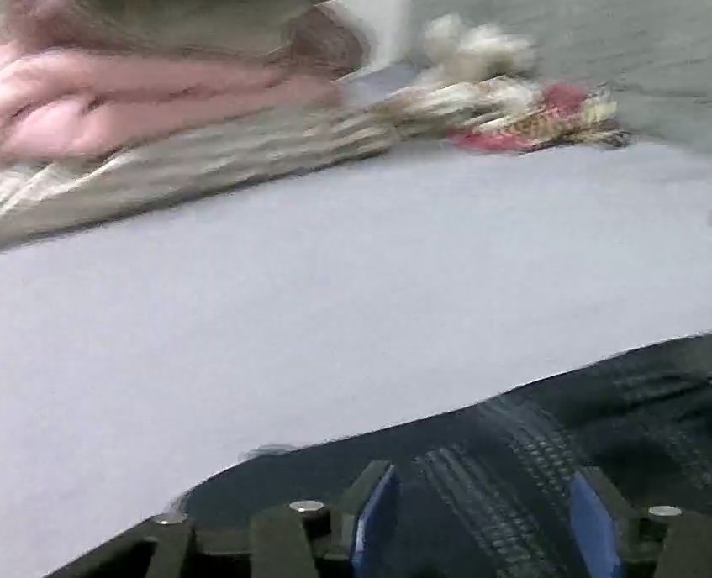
The bed seen at <143, 296> is it farther from camera than the point at <696, 199>?
Answer:
no
How far off is the point at <265, 350> from whoever took this picture in centimetres?
Answer:
44.4cm
farther from camera: the point at <602, 344> than the point at <635, 561>?
Answer:
yes
Say how much deeper the point at <268, 186> sits than the point at <212, 266>. Use centimetres.
Answer:
23.4cm
From where this photo was taken, how far away is the point at <116, 390> in centimetres?
Answer:
40.8cm
How much distance lies between the point at <116, 390> and the bed seen at <143, 296>, point to point in centimetres?
Answer:
14.9cm
